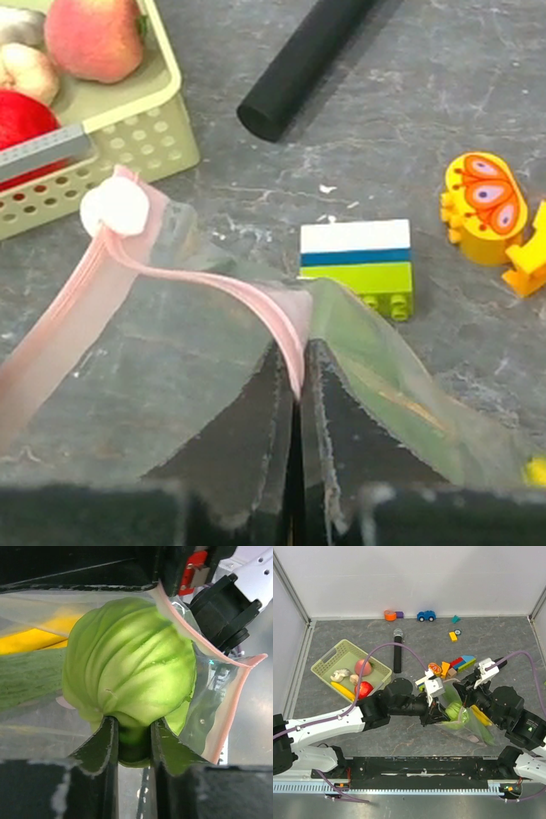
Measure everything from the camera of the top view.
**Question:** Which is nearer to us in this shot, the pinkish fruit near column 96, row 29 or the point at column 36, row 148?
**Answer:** the point at column 36, row 148

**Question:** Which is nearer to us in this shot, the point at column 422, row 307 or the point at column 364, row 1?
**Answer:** the point at column 422, row 307

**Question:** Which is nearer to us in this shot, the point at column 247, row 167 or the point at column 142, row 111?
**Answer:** the point at column 142, row 111

